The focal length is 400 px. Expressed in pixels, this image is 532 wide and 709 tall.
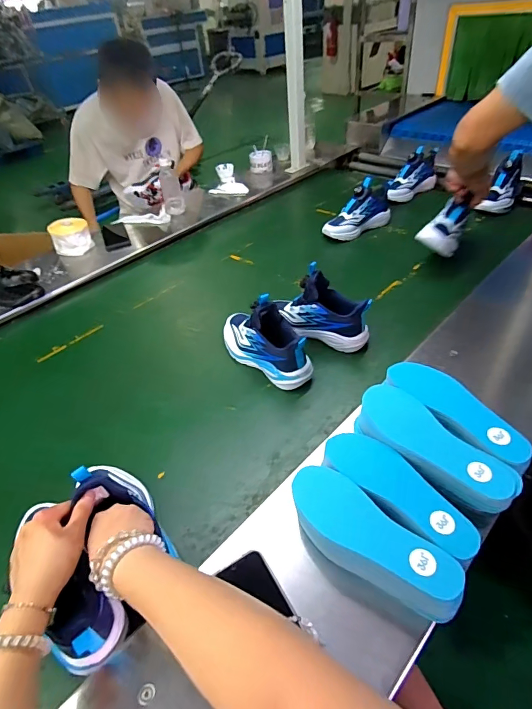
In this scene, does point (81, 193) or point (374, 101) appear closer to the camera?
point (81, 193)

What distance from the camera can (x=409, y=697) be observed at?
492mm

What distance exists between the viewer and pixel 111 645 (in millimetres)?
455

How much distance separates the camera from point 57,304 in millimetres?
1008

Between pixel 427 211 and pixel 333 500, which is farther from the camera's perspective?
pixel 427 211

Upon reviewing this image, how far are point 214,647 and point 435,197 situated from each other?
4.322 feet

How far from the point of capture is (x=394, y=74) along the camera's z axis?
192.1 centimetres

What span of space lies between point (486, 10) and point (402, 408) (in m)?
1.59

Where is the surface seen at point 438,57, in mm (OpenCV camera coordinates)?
(670, -1153, 1567)

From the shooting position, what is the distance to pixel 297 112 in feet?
4.38

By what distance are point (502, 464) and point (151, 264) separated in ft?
3.06

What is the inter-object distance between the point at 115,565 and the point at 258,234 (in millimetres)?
972

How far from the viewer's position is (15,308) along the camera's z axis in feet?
3.20

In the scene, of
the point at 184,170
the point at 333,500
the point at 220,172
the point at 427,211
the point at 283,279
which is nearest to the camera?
the point at 333,500

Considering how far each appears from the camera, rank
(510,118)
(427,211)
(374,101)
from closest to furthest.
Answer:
(510,118) < (427,211) < (374,101)

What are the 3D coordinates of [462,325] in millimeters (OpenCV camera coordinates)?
(395, -59, 815)

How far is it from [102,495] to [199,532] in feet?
0.49

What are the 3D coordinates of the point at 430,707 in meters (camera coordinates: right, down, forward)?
(0.203, 0.435, 0.499)

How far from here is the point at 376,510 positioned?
47.1 centimetres

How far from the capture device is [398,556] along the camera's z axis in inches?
17.19

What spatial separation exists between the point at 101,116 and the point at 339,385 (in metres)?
1.36

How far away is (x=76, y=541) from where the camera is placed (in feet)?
1.45
